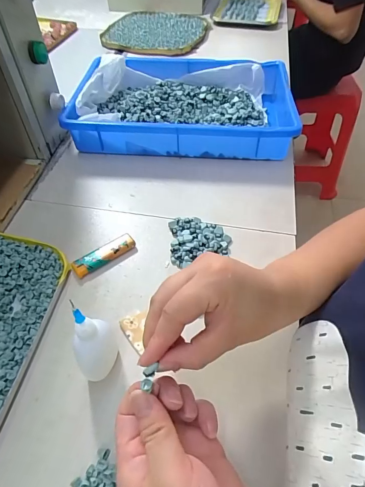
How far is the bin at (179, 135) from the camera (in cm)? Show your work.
Edge pixels: (60, 114), (301, 122)
Physical size ≈ 42.2 cm
Size in pixels = √((301 − 60)² + (122 − 114)²) = 241 px
Focal length ≈ 320 px
Depth = focal length × physical size / size in pixels = 320 × 42.2 / 241 = 56.0 cm
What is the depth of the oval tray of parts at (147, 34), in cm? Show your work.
Edge pixels: (101, 33), (204, 38)
Physical size ≈ 27.9 cm
Size in pixels = √((204 − 101)² + (38 − 33)²) = 103 px
Depth = focal length × physical size / size in pixels = 320 × 27.9 / 103 = 86.7 cm
